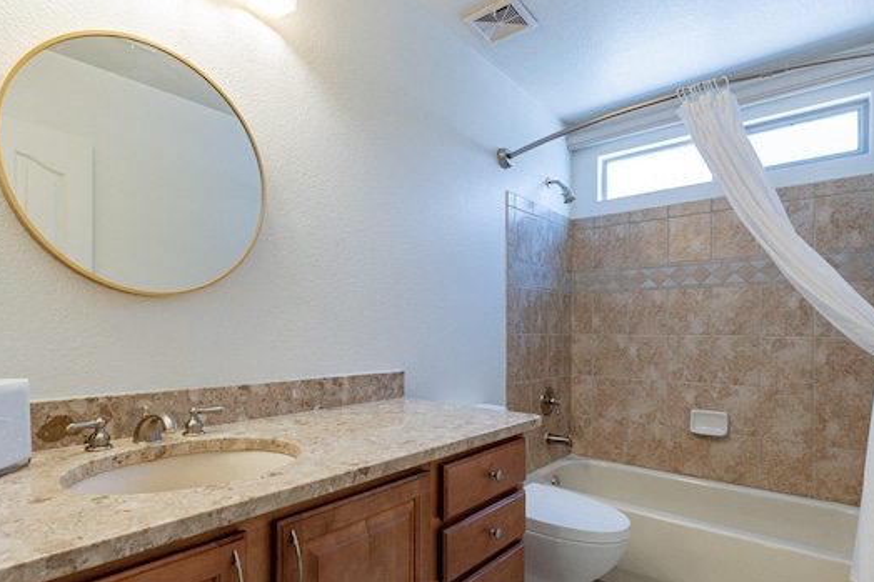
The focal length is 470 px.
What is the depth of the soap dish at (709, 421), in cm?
255.4
